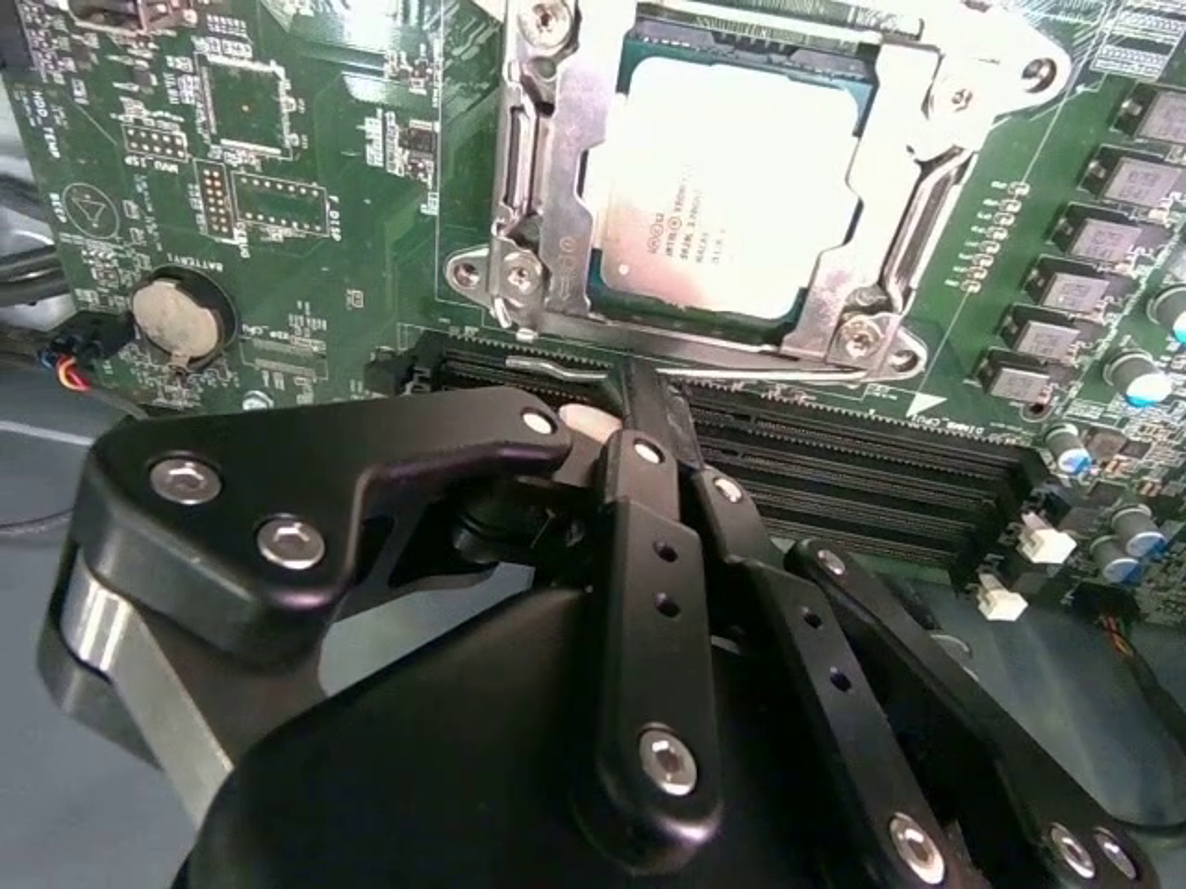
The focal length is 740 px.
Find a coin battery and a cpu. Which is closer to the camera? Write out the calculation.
Coin battery: at (176, 321), depth ~ 16.8 cm
Cpu: at (732, 195), depth ~ 13.3 cm
Depths: 13.3 < 16.8
Closer to the camera: cpu
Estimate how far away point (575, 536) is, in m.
0.11
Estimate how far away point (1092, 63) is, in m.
0.12
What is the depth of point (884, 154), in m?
0.13
